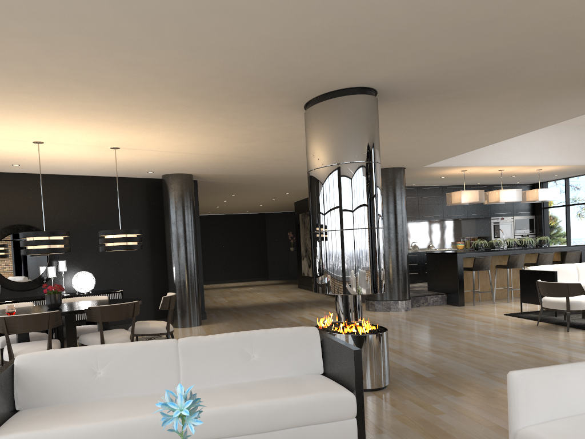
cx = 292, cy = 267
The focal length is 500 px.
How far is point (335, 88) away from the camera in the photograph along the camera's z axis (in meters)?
4.46

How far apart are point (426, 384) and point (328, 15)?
3297mm

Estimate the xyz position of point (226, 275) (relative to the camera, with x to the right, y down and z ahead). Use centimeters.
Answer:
(-262, 32, 2005)

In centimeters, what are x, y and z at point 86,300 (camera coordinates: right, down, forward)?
(-276, 44, 675)

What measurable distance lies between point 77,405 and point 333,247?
2553 millimetres

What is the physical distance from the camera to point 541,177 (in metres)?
12.5

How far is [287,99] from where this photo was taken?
15.5 feet

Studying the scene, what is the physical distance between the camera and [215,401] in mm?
2853

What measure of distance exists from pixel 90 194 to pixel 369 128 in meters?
5.84

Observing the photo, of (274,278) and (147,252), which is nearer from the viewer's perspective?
(147,252)

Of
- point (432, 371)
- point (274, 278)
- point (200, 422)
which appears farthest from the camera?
point (274, 278)

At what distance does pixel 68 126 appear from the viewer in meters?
5.31

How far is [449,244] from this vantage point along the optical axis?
554 inches

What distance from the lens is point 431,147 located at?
7596 millimetres

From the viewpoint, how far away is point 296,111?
518 centimetres

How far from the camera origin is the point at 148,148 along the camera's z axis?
665cm

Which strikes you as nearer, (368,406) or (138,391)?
(138,391)

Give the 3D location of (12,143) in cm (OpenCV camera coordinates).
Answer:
(-330, -147, 596)

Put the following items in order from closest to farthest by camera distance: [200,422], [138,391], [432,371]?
[200,422] < [138,391] < [432,371]

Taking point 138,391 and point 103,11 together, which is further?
point 138,391

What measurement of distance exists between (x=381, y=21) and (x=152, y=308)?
7.27m

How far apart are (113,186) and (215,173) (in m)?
1.78

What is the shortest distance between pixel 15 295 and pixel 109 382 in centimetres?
581
